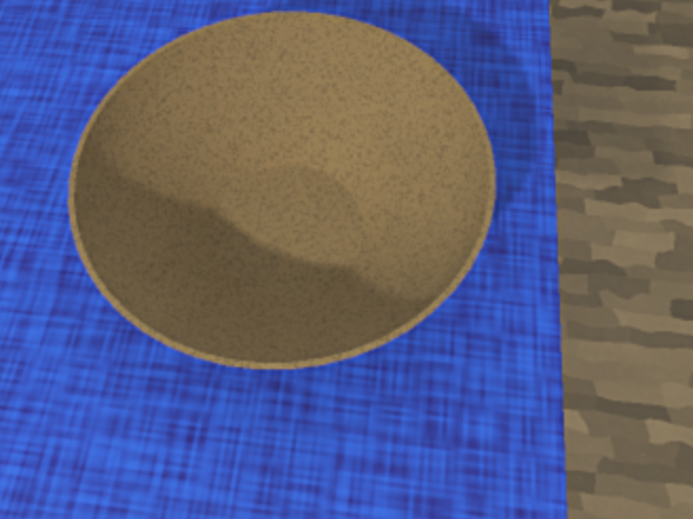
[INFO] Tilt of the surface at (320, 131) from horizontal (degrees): 39°
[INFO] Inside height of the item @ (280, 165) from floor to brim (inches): 2.7 in
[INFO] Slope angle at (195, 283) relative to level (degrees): 40°
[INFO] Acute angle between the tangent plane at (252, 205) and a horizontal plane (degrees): 0°
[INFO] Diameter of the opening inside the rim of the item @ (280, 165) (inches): 8.8 in
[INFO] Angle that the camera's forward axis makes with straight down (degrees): 27°
